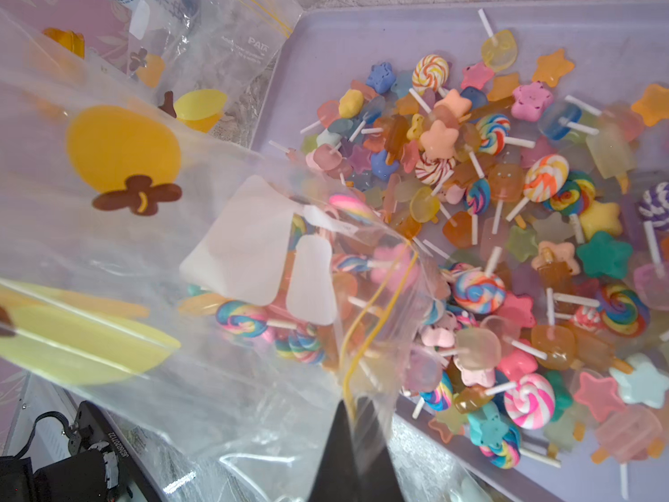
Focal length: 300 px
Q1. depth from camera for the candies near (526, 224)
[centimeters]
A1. 17.8cm.

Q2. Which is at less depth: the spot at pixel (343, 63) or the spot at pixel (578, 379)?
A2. The spot at pixel (578, 379).

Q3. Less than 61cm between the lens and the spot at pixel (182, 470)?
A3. Yep.

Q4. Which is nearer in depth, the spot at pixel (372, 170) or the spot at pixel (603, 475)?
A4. The spot at pixel (603, 475).

